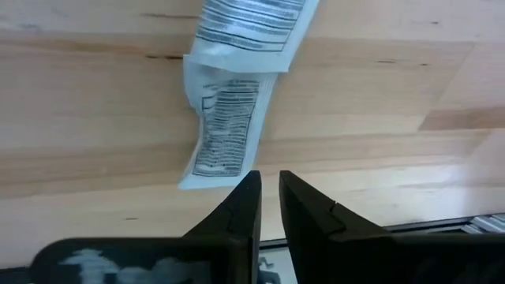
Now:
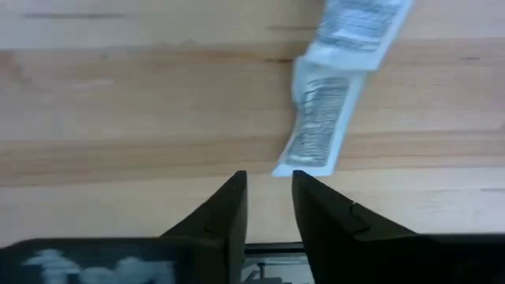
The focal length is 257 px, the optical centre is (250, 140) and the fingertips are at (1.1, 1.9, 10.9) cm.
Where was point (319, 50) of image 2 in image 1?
[209, 48]
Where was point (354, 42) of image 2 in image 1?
[252, 40]
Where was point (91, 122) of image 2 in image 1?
out of view
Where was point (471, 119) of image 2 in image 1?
[389, 122]
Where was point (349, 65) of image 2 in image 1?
[251, 67]
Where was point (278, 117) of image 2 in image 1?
[175, 123]
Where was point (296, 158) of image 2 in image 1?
[205, 168]
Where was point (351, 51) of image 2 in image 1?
[251, 51]
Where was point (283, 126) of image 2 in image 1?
[183, 134]
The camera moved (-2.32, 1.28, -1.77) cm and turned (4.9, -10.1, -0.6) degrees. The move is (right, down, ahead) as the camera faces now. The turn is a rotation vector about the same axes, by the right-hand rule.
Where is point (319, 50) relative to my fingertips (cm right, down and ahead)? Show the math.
In image 1: (209, 48)
Lens distortion: small
Without the rotation = (209, 48) rotated by (-4.9, 10.1, 0.6) degrees = (256, 73)
Disparity in x = 256 - 319 = -63 px
Pixels from centre = 256 - 250 = 6 px
Depth = (focal length * move right - pixels from centre * move ahead) / disparity = (257 * (-2.32) - 6 * (-1.77)) / (-63) = (-596.24 - (-10.62)) / (-63) = -585.62 / (-63) = 9.3 cm
Right of the camera = (x - centre x) * depth / focal length = (319 - 250) * 9.3 / 257 = 2.5 cm
Down from the camera = (y - centre y) * depth / focal length = (50 - 140) * 9.3 / 257 = -3.3 cm
Offset = (right, down, depth) - fingertips = (2.5, -3.3, 9.3) - (1.1, 1.9, 10.9) = (1.4, -5.2, -1.6) cm
Between the fingers? no
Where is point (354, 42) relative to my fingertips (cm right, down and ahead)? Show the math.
In image 1: (252, 40)
Lens distortion: small
Without the rotation = (252, 40) rotated by (-4.9, 10.1, 0.6) degrees = (298, 63)
Disparity in x = 298 - 354 = -56 px
Pixels from centre = 298 - 250 = 48 px
Depth = (focal length * move right - pixels from centre * move ahead) / disparity = (257 * (-2.32) - 48 * (-1.77)) / (-56) = (-596.24 - (-84.96)) / (-56) = -511.28 / (-56) = 9.1 cm
Right of the camera = (x - centre x) * depth / focal length = (354 - 250) * 9.1 / 257 = 3.7 cm
Down from the camera = (y - centre y) * depth / focal length = (42 - 140) * 9.1 / 257 = -3.5 cm
Offset = (right, down, depth) - fingertips = (3.7, -3.5, 9.1) - (1.1, 1.9, 10.9) = (2.6, -5.4, -1.8) cm
Between the fingers? no
